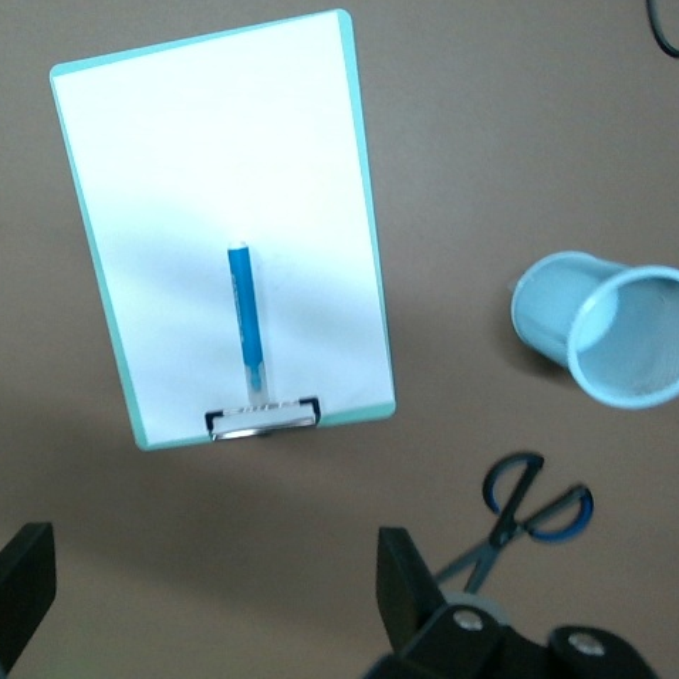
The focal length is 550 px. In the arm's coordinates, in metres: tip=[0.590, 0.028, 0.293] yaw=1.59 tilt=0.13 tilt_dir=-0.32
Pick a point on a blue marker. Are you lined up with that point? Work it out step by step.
Blue marker: pixel (247, 307)
Where the gripper would land: (254, 334)
Gap right in the image ≈ -0.005 m
Gap up in the image ≈ 0.022 m
Image right, in the arm's axes = (cos(yaw), sin(yaw)) = (cos(1.59), sin(1.59)) = (-0.019, 1.000)
Image up, in the arm's axes = (-sin(yaw), cos(yaw)) = (-1.000, -0.019)
Move = gap right × image right + gap up × image up = -0.005 × (-0.019, 1.000) + 0.022 × (-1.000, -0.019) = (-0.022, -0.005) m
Goal = tip + move = (0.590, 0.028) + (-0.022, -0.005) = (0.568, 0.023) m
Length of the move = √((-0.022)² + (-0.005)²) = 0.023 m
Lined up (within 0.02 m)? 0.023 ≥ 0.02, so no
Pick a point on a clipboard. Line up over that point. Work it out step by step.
Clipboard: pixel (226, 226)
Where the gripper would land: (254, 334)
Gap right in the image ≈ -0.020 m
Gap up in the image ≈ 0.083 m
Image right, in the arm's axes = (cos(yaw), sin(yaw)) = (cos(1.59), sin(1.59)) = (-0.019, 1.000)
Image up, in the arm's axes = (-sin(yaw), cos(yaw)) = (-1.000, -0.019)
Move = gap right × image right + gap up × image up = -0.020 × (-0.019, 1.000) + 0.083 × (-1.000, -0.019) = (-0.083, -0.022) m
Goal = tip + move = (0.590, 0.028) + (-0.083, -0.022) = (0.507, 0.006) m
Length of the move = √((-0.083)² + (-0.022)²) = 0.086 m
Lined up to begin with (within 0.02 m)? 0.086 ≥ 0.02, so no
